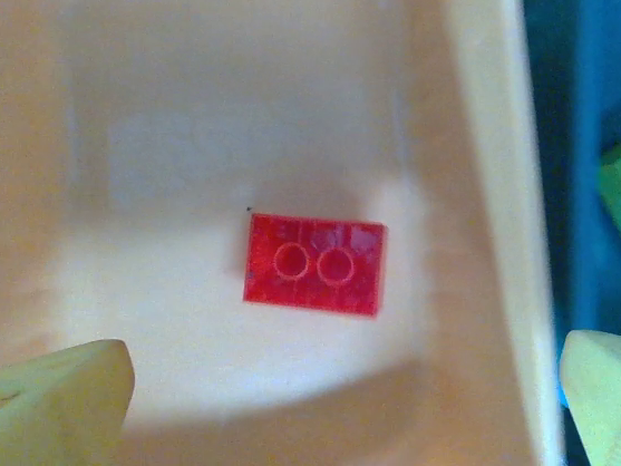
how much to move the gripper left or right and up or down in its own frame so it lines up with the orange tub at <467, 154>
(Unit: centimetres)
Shift 4.2 centimetres right and 2.2 centimetres up.

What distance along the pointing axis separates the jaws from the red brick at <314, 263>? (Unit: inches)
Roughly 2.2 inches.

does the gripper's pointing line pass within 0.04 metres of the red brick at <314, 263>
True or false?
True

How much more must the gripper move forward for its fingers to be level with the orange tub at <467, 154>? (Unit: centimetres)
6.9 centimetres along the approach axis.

